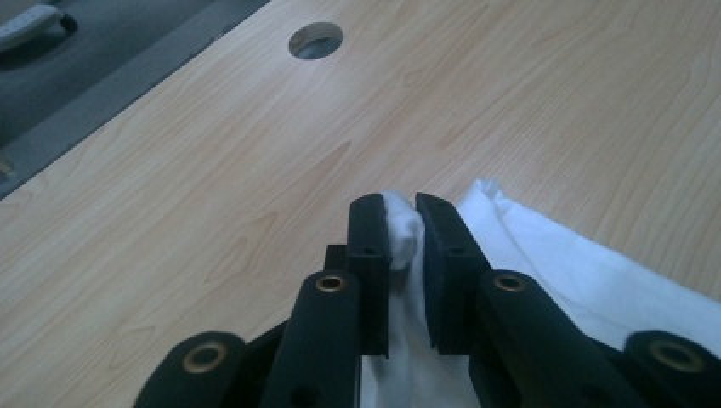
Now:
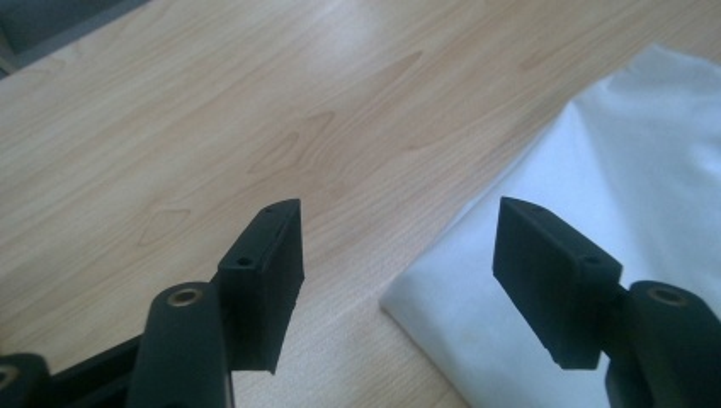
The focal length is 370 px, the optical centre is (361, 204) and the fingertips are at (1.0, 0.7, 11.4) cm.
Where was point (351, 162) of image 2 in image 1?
[294, 260]
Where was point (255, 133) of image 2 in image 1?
[208, 242]
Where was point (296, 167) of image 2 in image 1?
[247, 271]
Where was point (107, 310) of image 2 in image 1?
out of view
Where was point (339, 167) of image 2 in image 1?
[284, 266]
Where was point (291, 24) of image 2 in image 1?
[234, 129]
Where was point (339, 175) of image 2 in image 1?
[285, 275]
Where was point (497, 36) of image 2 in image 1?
[416, 117]
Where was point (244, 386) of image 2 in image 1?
out of view
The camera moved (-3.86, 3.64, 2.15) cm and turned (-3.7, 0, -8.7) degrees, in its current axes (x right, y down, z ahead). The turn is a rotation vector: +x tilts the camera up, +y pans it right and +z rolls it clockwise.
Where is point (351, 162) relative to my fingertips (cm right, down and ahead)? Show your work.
Same point in image 1: (294, 260)
Lens distortion: small
Without the rotation = (294, 260) rotated by (3.7, 0, 8.7) degrees = (289, 225)
Parallax in y = 225 − 162 = 63 px
Pixels from centre = 225 − 204 = 21 px
Depth = (focal length × move down − pixels from centre × move ahead) / parallax = (370 × 3.64 − 21 × 2.15) / 63 = (1346.8 − 45.15) / 63 = 1301.65 / 63 = 20.7 cm
Right of the camera = (x − centre x) × depth / focal length = (351 − 361) × 20.7 / 370 = -0.6 cm
Down from the camera = (y − centre y) × depth / focal length = (162 − 204) × 20.7 / 370 = -2.3 cm
From the fingertips = (right, down, depth) − fingertips = (-0.6, -2.3, 20.7) − (1.0, 0.7, 11.4) = (-1.6, -3.0, 9.3) cm
Between the fingers? no
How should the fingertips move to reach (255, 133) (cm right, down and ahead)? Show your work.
Same point in image 1: (208, 242)
Lens distortion: small
Without the rotation = (208, 242) rotated by (3.7, 0, 8.7) degrees = (206, 195)
Parallax in y = 195 − 133 = 62 px
Pixels from centre = 195 − 204 = -9 px
Depth = (focal length × move down − pixels from centre × move ahead) / parallax = (370 × 3.64 − (-9) × 2.15) / 62 = (1346.8 − (-19.35)) / 62 = 1366.15 / 62 = 22.0 cm
Right of the camera = (x − centre x) × depth / focal length = (255 − 361) × 22.0 / 370 = -6.3 cm
Down from the camera = (y − centre y) × depth / focal length = (133 − 204) × 22.0 / 370 = -4.2 cm
From the fingertips = (right, down, depth) − fingertips = (-6.3, -4.2, 22.0) − (1.0, 0.7, 11.4) = (-7.3, -4.9, 10.6) cm
Between the fingers? no
